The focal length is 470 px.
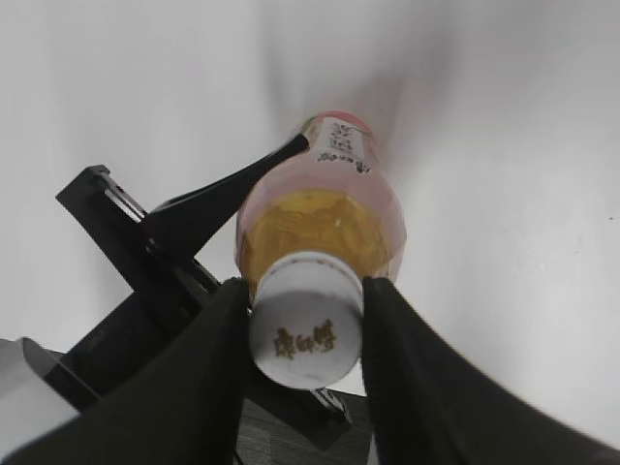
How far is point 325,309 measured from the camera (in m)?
0.111

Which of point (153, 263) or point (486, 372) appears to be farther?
point (486, 372)

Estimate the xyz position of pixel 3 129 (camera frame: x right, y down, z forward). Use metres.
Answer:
(-0.309, -0.086, 0.480)

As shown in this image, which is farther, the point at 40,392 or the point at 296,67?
the point at 296,67

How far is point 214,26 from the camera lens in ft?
1.148

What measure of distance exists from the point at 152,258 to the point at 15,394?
0.077 metres

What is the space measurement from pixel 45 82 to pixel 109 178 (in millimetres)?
299

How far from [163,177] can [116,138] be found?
0.057m

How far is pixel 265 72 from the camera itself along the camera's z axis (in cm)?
34.0

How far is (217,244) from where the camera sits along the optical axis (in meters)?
0.401

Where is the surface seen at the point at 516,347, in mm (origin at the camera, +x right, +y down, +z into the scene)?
(135, 87, 315)

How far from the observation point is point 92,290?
19.14 inches

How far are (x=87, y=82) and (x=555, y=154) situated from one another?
37.0 centimetres

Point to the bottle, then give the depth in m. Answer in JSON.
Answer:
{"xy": [320, 214], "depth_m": 0.135}

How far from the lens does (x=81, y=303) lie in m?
0.498

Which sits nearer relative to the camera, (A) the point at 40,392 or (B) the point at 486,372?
(A) the point at 40,392

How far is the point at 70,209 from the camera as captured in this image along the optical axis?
19.5 cm

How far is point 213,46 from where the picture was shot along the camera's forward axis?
35.3cm
